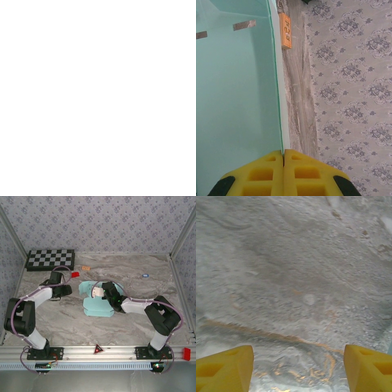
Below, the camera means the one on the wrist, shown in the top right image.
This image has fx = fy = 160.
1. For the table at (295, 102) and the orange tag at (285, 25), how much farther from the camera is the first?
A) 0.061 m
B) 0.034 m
A)
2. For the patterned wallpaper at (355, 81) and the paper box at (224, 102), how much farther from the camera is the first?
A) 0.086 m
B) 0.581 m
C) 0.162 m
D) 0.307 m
D)
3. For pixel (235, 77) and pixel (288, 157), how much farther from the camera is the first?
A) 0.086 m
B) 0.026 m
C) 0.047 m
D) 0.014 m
C)
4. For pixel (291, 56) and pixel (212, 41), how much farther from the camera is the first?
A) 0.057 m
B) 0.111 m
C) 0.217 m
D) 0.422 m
C)
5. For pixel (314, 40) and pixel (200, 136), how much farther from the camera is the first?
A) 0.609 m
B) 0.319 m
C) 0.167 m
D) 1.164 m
B)
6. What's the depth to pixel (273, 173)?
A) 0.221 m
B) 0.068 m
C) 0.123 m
B)
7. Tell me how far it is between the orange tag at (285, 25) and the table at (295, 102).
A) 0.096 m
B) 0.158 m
B)
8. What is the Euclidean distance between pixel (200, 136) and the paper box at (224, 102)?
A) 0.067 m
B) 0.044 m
B)
